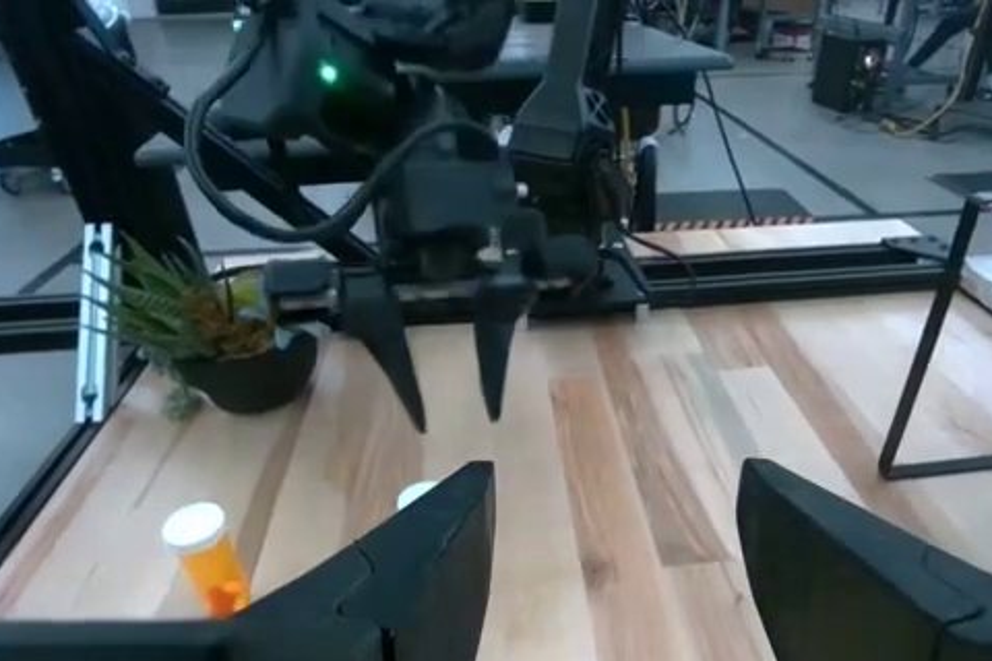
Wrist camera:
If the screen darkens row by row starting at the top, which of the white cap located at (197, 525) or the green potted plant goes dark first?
the green potted plant
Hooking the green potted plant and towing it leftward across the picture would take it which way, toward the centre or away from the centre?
away from the centre
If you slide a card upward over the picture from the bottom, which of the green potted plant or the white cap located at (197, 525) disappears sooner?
the white cap
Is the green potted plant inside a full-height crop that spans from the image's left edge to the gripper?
yes
